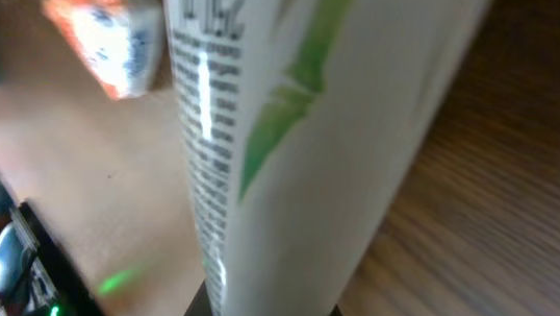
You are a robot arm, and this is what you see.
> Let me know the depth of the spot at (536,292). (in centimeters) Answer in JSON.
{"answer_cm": 9.2}
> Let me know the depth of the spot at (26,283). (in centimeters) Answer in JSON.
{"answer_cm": 43.0}
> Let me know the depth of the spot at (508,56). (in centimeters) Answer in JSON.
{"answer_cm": 8.2}
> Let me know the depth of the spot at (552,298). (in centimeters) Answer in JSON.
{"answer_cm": 9.0}
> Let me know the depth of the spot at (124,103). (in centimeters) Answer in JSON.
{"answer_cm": 20.5}
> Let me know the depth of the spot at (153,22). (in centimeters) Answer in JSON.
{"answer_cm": 14.1}
